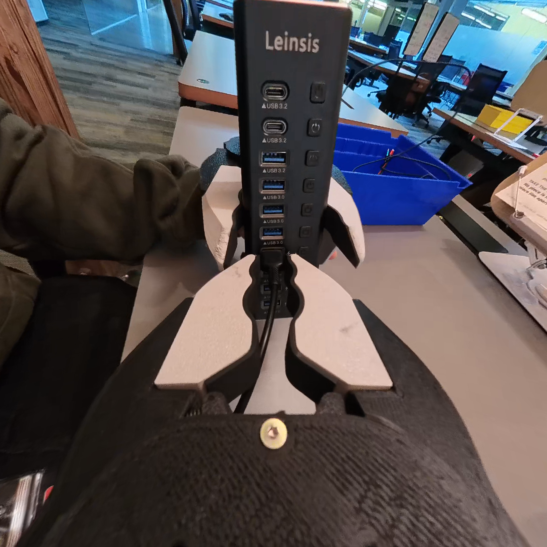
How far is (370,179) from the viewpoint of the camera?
1.098 ft

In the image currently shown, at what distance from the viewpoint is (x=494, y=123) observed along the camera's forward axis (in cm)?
171.6

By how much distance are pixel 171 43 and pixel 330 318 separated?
19.298ft

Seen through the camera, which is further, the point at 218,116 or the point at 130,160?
the point at 130,160

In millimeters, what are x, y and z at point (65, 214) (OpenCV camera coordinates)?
(-217, -62, 240)

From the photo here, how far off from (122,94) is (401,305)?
3369 mm

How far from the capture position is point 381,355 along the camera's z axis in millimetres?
72

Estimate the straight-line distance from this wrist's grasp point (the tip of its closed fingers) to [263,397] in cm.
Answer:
13.6

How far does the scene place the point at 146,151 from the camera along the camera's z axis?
1788 mm

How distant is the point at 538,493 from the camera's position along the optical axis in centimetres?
20.5

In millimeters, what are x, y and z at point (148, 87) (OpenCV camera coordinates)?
(-1484, -2210, 2732)

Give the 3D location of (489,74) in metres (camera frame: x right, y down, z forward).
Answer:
(2.898, -2.672, 3.086)

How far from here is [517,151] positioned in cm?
132.1

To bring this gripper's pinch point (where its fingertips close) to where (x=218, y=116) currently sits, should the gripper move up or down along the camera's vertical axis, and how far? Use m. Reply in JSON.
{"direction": "up", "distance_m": 0.419}

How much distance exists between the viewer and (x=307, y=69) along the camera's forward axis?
0.097m

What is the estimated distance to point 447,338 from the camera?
299 mm

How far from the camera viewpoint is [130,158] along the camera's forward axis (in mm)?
1678

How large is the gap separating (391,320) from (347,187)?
0.207m

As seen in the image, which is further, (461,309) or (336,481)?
(461,309)

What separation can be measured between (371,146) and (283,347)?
19.84 inches

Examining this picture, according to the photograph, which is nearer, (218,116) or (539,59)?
(218,116)

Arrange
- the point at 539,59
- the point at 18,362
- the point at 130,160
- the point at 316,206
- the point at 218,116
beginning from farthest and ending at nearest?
the point at 539,59 > the point at 130,160 > the point at 218,116 > the point at 18,362 > the point at 316,206

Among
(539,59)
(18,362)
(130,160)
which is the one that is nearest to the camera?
(18,362)

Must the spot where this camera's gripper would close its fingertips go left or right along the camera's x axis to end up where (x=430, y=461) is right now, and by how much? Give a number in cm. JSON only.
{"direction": "right", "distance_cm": 3.1}

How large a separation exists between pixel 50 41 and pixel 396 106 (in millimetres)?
4601

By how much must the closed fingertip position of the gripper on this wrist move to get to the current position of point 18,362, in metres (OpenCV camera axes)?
(-0.228, 0.087, 0.060)

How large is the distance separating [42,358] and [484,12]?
7.664 meters
